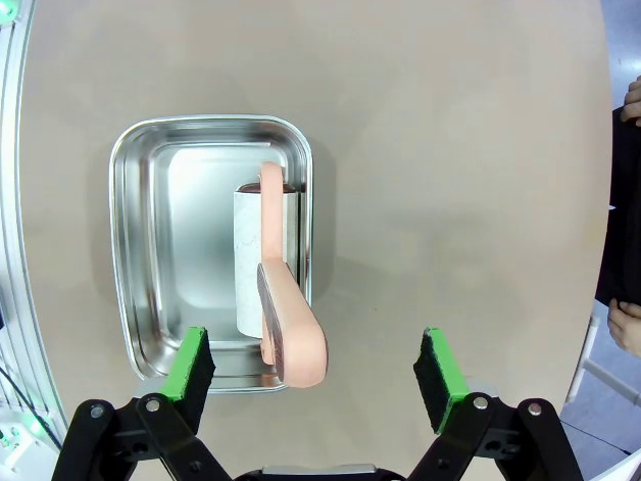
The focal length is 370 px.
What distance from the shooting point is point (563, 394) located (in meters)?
0.38

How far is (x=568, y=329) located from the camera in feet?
1.16

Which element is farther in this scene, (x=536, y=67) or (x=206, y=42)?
(x=536, y=67)

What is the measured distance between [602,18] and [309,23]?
358mm

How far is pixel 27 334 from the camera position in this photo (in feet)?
1.32

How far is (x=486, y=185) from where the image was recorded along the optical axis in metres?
0.30

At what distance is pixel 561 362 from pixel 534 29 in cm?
37.1

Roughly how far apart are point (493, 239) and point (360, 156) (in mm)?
145

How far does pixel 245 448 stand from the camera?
12.40 inches

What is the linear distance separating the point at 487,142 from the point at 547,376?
0.28m

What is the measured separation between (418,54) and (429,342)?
242 mm

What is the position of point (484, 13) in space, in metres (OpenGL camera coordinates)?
(0.149, 0.207, -0.270)

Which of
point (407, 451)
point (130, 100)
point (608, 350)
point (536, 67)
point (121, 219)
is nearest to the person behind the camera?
point (121, 219)

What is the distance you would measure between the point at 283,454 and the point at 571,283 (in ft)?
1.16

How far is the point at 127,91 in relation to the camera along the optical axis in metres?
0.24

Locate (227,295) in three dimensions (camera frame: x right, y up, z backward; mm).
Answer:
(-73, -43, -282)

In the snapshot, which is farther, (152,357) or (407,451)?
(407,451)

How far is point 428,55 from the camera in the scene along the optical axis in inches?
10.68

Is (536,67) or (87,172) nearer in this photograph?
(87,172)

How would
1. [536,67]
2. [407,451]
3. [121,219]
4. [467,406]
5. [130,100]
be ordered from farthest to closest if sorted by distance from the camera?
[407,451]
[536,67]
[130,100]
[121,219]
[467,406]

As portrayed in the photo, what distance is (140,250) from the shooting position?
0.807ft

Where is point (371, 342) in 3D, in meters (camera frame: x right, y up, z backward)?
(0.044, -0.089, -0.312)

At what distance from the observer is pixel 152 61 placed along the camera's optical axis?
240 millimetres
